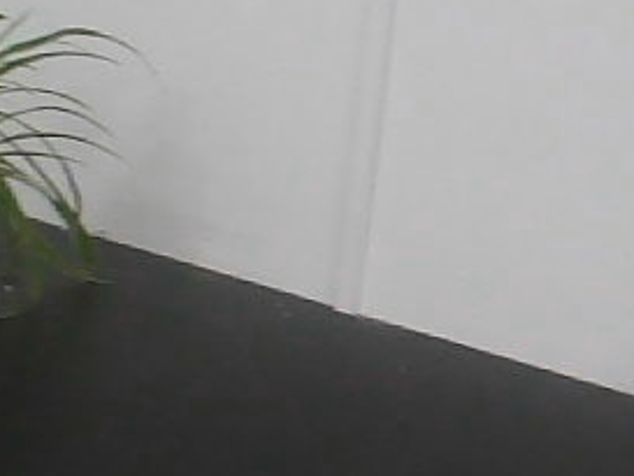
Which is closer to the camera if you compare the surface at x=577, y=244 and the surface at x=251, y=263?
The surface at x=577, y=244 is closer.
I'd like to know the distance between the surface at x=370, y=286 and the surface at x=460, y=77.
Just about 0.28 metres.
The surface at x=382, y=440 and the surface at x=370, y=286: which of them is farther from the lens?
The surface at x=370, y=286 is the farther one.
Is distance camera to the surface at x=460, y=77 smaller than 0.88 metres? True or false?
False
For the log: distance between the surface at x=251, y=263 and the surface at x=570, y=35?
The distance is about 0.51 metres.
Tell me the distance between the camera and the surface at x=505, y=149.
Roughly 1.30 metres from the viewpoint.
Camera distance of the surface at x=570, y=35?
That's 1.25 metres.
